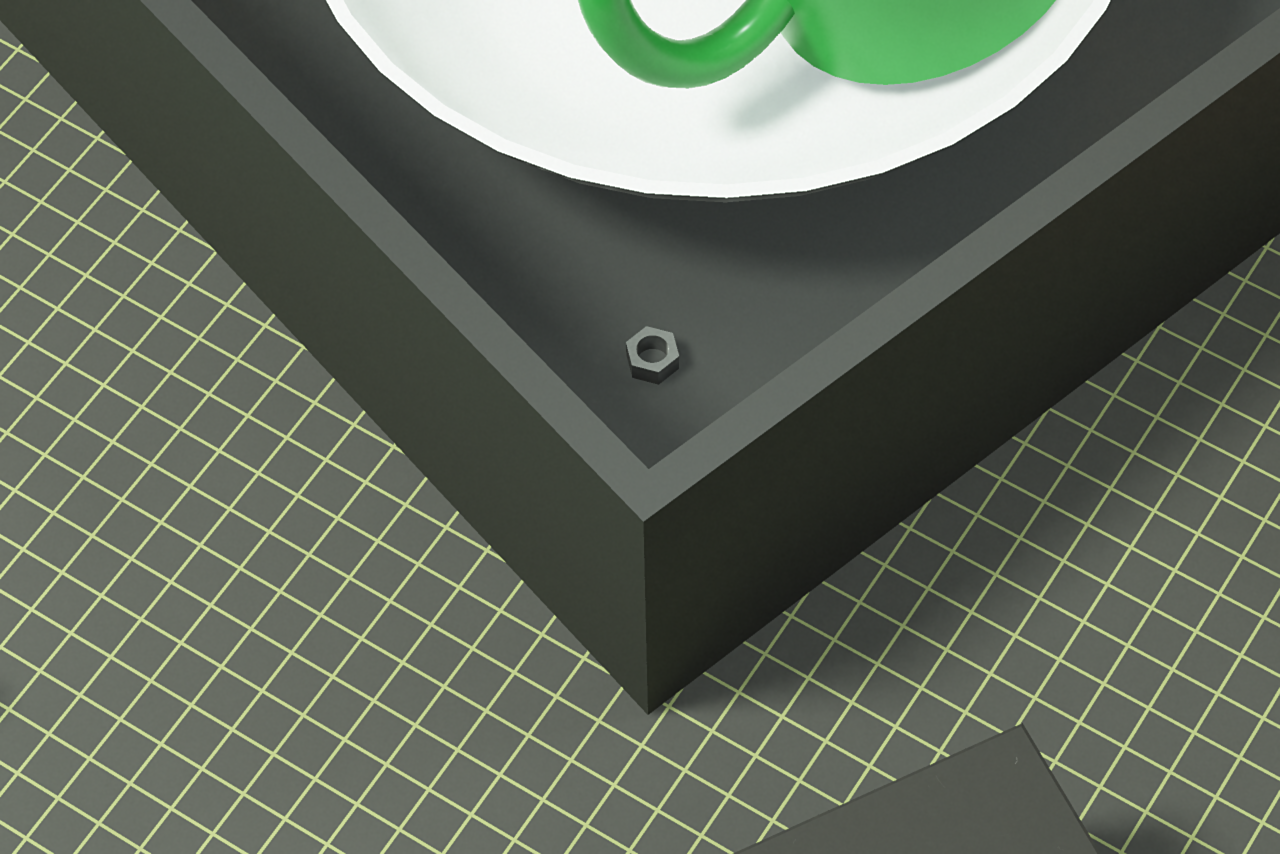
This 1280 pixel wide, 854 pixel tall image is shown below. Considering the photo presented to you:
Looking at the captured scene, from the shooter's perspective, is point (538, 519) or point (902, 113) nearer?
point (538, 519)

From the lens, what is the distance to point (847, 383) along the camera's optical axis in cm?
57.1

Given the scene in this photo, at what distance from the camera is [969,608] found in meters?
0.627

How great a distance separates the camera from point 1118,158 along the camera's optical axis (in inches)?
23.21

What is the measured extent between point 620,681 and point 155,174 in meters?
0.151

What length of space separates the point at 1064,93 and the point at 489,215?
4.89 inches

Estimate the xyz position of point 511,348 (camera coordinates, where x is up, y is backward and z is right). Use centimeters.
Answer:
(1.4, -57.0, -2.3)

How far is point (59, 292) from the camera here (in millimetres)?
667

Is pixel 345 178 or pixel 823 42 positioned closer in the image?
pixel 345 178

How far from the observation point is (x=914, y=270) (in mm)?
664

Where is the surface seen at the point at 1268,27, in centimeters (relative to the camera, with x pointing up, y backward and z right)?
(7.4, -60.4, 11.7)

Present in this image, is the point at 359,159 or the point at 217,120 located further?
the point at 359,159

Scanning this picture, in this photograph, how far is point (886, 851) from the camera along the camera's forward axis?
1.805 ft

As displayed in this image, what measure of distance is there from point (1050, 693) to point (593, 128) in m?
0.153

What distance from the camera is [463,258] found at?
0.667 meters

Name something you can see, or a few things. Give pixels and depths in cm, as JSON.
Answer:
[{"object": "nut", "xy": [652, 342], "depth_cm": 65.3}]

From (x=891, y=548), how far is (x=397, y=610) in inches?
3.81

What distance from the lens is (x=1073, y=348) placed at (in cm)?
63.5
